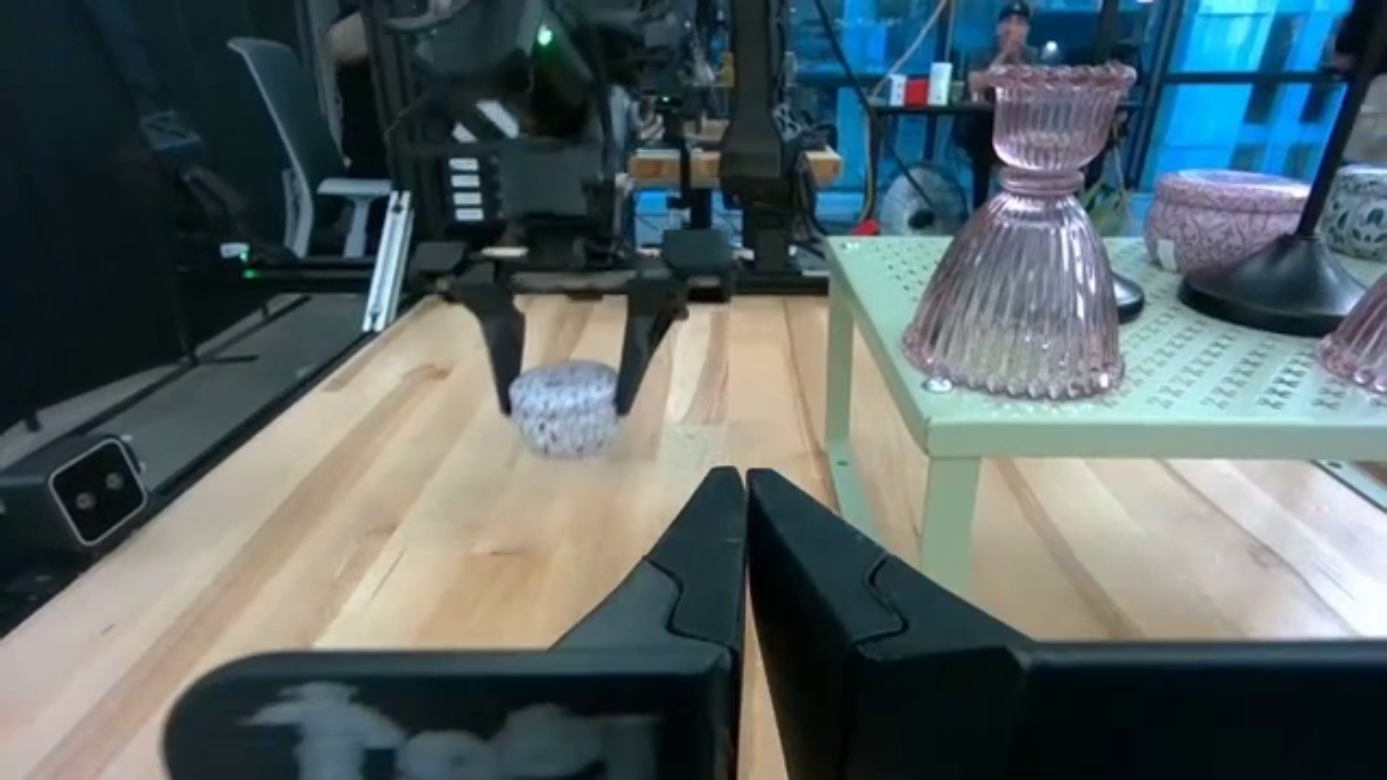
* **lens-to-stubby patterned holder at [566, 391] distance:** 38 centimetres.
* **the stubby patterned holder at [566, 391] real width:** 5 centimetres.
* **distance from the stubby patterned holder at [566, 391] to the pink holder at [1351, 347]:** 32 centimetres.
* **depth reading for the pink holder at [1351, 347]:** 22 centimetres.
